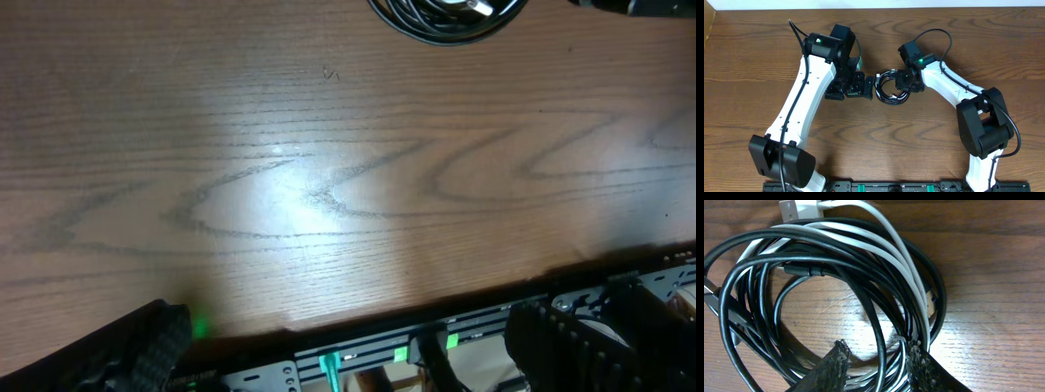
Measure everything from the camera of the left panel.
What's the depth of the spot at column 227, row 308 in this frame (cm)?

33 centimetres or so.

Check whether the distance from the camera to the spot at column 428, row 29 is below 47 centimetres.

Yes

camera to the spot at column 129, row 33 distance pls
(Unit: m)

Estimated at 0.21 metres.

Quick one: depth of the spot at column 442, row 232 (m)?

That's 0.35 metres.

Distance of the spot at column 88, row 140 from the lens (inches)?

The depth is 9 inches.

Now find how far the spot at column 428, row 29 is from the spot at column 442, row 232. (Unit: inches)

Roughly 7 inches.

